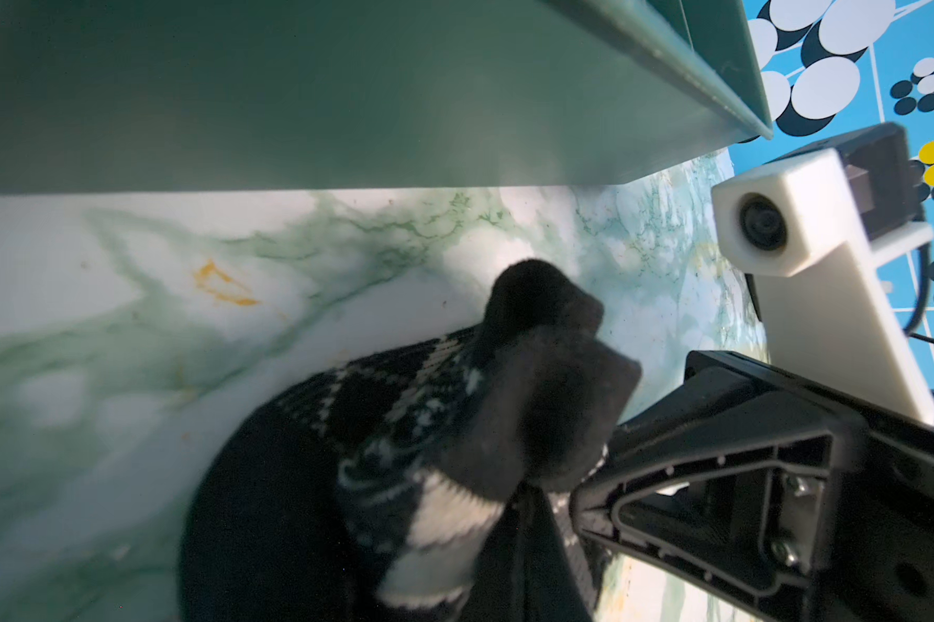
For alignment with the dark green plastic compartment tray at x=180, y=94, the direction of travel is left.
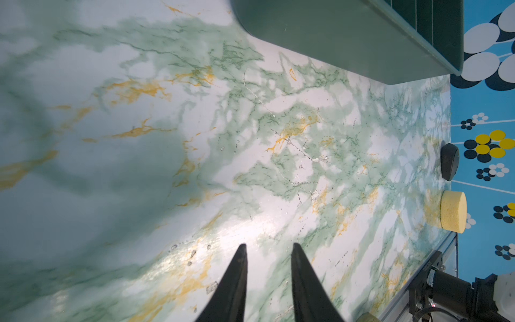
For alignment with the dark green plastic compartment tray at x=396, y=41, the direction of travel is right.
